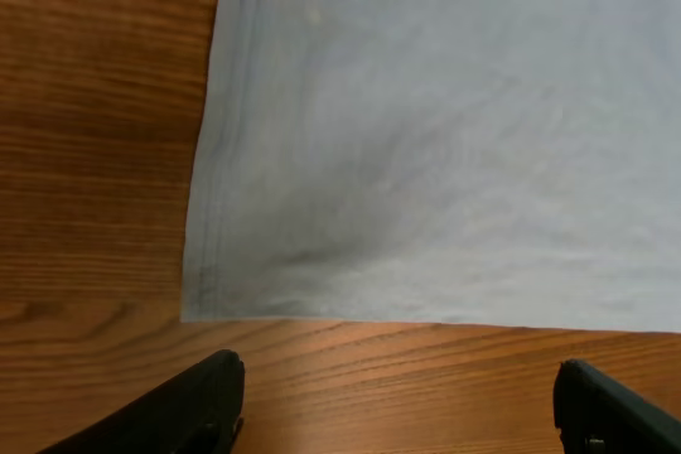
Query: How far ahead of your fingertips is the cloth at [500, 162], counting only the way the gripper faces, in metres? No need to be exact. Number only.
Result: 0.14
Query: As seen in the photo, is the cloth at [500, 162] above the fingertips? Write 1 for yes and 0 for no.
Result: 1
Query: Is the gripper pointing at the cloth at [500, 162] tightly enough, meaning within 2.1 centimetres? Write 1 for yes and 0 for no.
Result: 0
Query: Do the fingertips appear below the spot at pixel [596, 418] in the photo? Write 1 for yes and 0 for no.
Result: 0
